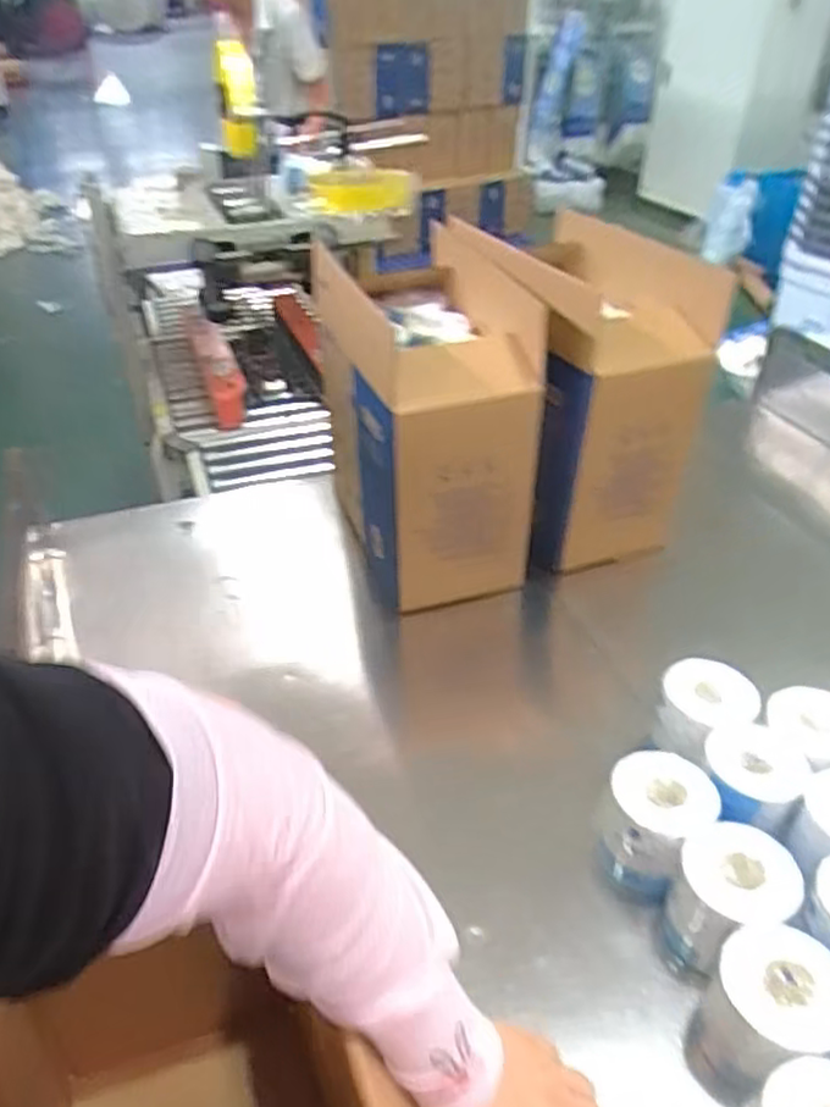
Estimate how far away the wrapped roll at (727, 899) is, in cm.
75.9
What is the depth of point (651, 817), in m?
0.781
